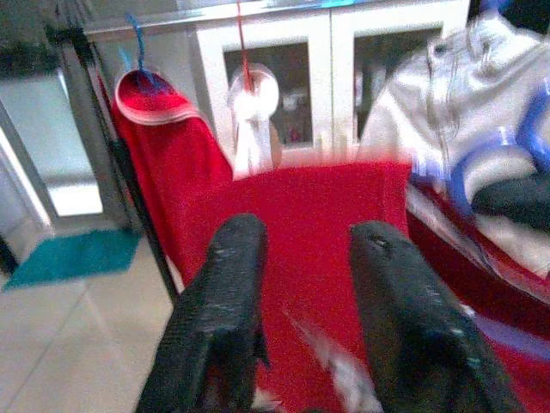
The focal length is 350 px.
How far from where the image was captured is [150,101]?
498 mm

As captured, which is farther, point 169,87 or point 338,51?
point 338,51

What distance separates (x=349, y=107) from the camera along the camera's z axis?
1.052 metres

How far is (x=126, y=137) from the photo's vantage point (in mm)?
575

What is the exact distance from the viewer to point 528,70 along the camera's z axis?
0.488m

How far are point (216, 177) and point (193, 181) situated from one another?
0.056 m

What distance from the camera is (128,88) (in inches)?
21.40

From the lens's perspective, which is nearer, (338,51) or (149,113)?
(149,113)

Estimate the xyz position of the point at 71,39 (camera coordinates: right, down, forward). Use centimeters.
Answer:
(-29.5, -24.1, 49.4)

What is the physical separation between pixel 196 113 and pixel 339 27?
2.146ft

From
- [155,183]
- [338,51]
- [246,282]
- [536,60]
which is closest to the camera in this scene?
[246,282]

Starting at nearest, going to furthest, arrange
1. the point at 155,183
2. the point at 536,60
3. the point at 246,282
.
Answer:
the point at 246,282
the point at 536,60
the point at 155,183

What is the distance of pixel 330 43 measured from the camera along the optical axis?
37.73 inches

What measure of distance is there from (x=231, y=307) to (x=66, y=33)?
0.586 meters

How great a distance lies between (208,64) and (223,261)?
3.329 ft

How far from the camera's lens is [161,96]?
486mm

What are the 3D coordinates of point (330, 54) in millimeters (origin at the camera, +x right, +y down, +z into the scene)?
(147, -429, 974)

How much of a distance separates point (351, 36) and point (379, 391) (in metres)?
1.028

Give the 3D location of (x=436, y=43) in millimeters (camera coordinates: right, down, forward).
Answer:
(260, -269, 566)

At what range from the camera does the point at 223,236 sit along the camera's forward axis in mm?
84

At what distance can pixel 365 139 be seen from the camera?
691mm

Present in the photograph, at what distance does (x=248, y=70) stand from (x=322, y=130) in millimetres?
561

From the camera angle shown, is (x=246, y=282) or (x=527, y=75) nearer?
(x=246, y=282)
